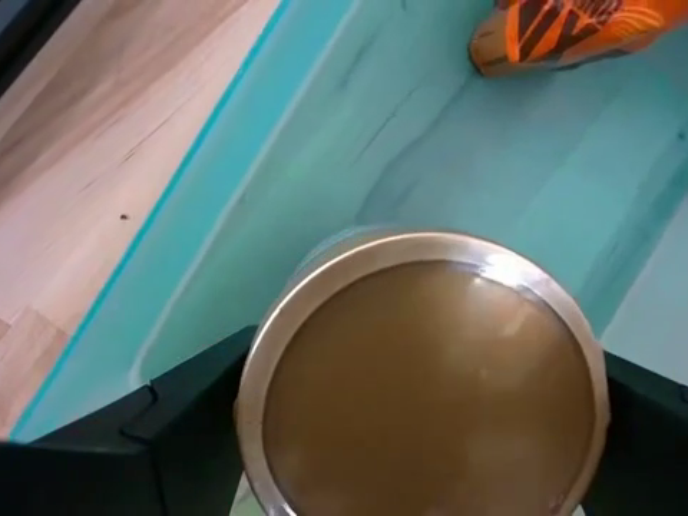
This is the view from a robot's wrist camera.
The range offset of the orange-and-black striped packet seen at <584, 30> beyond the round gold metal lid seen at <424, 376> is 3 in.
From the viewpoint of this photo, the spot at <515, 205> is 8 in away.
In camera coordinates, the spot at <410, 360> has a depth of 3 in.
